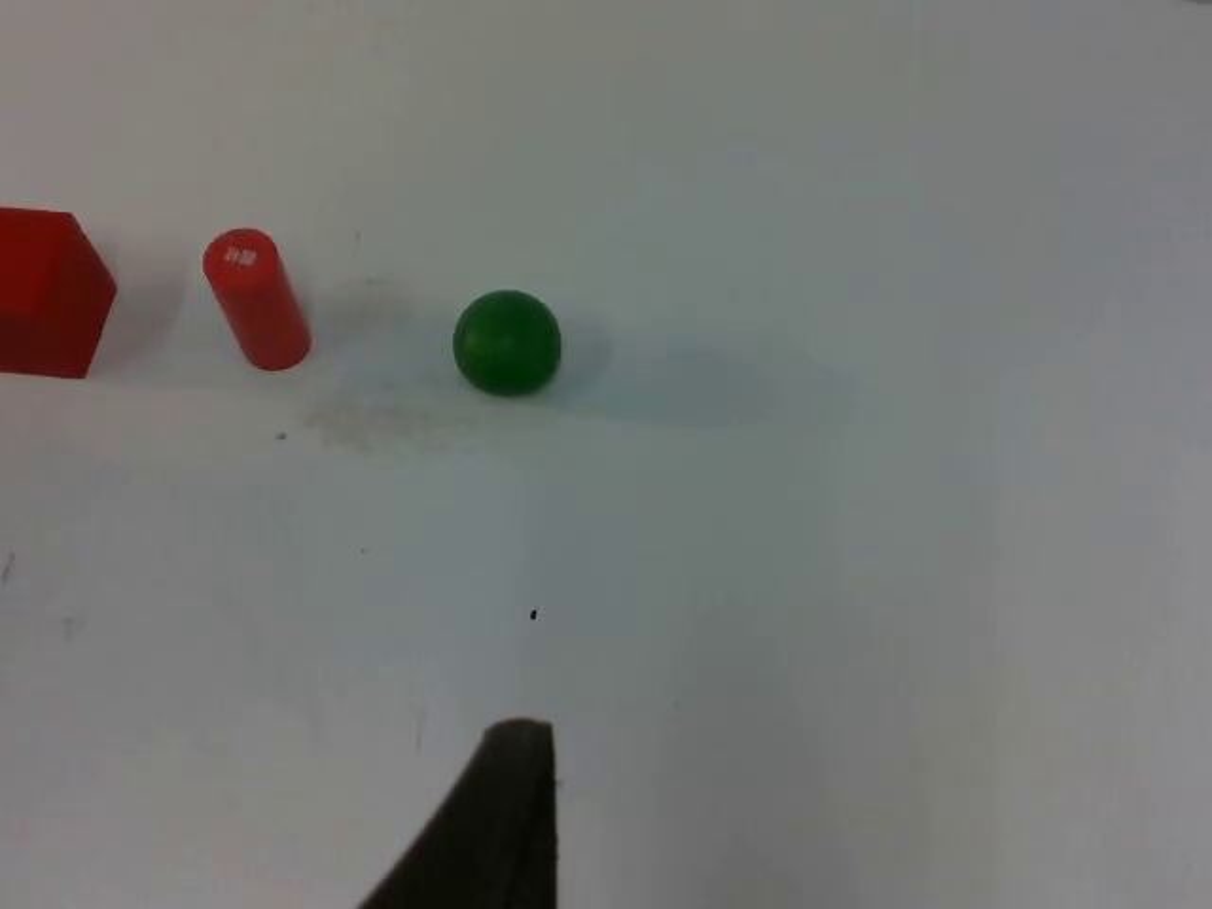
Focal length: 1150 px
A tight bounding box around the green ball seen at (506, 336) must grow to also include the red cylinder seen at (241, 264). Which side edge has to be pushed outward, the right or left one?
left

If you cut out the green ball seen at (506, 336) and the red cube seen at (57, 285) and pasted them in a row keeping their left-to-right order, which would be leftmost, the red cube seen at (57, 285) or the green ball seen at (506, 336)?
the red cube

If a detector's box slid from the red cylinder seen at (241, 264) onto the red cube seen at (57, 285) by mistake, did it slide right or left?
left

